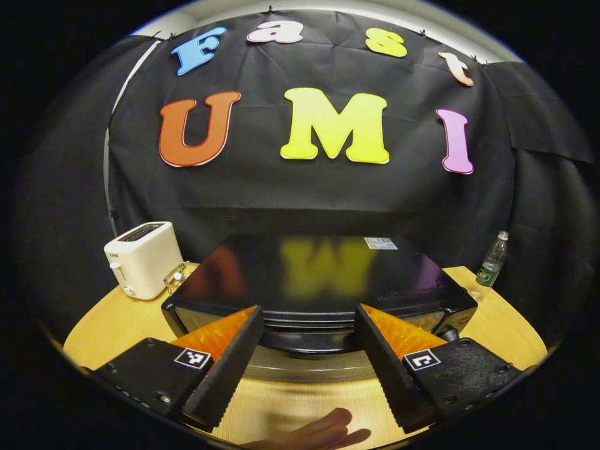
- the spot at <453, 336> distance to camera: 0.120 m.
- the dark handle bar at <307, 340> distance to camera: 0.122 m.
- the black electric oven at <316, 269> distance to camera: 0.199 m.
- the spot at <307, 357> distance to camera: 0.115 m.
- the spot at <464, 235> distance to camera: 0.558 m.
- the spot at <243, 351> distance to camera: 0.090 m.
